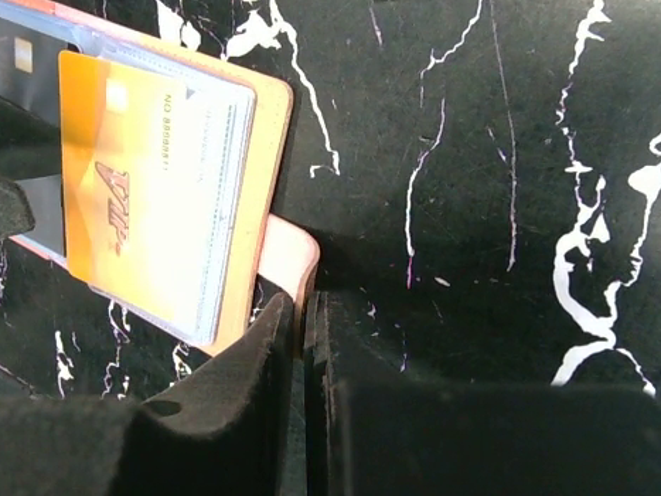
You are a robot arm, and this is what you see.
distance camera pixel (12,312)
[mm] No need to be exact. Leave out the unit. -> 273
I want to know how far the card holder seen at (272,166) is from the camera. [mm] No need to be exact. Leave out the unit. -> 168
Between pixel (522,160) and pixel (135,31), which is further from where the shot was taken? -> pixel (135,31)
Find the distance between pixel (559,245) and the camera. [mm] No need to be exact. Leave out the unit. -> 139
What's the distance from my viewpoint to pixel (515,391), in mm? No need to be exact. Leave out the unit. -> 36
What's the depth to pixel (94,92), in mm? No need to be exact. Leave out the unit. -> 186
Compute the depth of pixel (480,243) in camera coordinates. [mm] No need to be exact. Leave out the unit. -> 149
